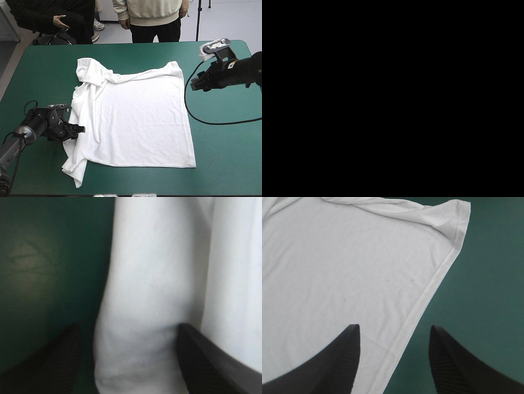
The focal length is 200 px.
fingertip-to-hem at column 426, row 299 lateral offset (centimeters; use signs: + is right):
6
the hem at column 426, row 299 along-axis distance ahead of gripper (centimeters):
25
